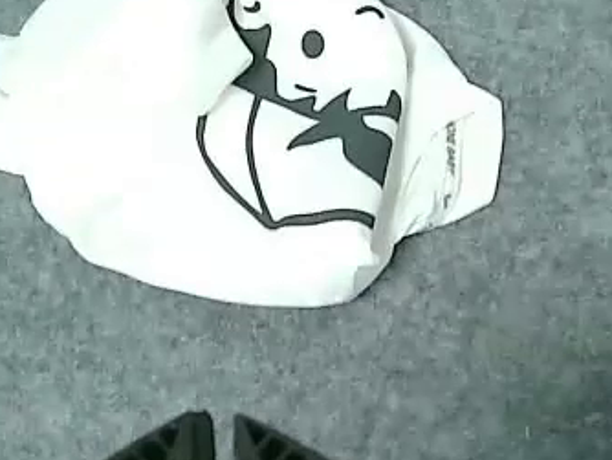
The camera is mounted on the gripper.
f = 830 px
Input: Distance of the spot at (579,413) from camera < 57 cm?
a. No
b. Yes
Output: b. Yes
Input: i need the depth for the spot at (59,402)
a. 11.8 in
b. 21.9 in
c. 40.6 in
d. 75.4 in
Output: a. 11.8 in
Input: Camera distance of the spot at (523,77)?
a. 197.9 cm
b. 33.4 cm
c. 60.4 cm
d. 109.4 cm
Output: b. 33.4 cm
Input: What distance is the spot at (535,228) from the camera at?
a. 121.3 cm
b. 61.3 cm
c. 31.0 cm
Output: c. 31.0 cm
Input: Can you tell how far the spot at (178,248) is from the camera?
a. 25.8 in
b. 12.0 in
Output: b. 12.0 in
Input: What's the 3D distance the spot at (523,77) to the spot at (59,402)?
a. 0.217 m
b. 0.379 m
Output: a. 0.217 m
